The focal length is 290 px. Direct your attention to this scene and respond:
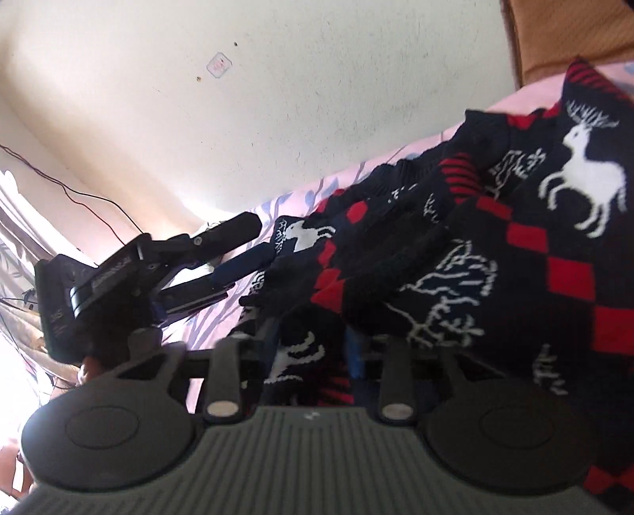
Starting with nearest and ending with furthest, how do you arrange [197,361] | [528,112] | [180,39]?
1. [197,361]
2. [528,112]
3. [180,39]

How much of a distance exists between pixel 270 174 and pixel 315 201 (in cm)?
10.4

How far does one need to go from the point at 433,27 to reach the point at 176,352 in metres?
0.32

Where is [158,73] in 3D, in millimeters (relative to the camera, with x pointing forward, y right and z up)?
(322, -215, 259)

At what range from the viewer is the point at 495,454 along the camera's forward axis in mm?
37

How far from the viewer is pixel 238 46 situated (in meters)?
0.28

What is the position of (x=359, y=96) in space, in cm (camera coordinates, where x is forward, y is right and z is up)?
(29.5, 5.6, 17.8)

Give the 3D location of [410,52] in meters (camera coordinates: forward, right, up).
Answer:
(0.234, 0.101, 0.203)

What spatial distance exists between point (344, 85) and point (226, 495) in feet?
1.13

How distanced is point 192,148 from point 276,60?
21.9 cm

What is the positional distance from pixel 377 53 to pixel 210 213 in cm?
43.0

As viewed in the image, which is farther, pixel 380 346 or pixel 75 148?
pixel 75 148

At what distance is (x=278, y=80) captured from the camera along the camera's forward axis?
30.5cm

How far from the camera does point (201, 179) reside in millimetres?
489

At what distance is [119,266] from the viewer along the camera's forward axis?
0.14 meters

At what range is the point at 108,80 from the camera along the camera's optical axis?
1.115 ft

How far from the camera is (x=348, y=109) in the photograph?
313 mm

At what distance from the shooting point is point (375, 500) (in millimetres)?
33

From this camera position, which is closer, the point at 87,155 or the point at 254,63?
the point at 254,63

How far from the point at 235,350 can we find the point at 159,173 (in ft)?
1.73

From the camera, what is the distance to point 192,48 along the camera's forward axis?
285 mm

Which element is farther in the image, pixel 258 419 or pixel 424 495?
pixel 258 419

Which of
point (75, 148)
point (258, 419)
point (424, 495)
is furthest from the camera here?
point (75, 148)
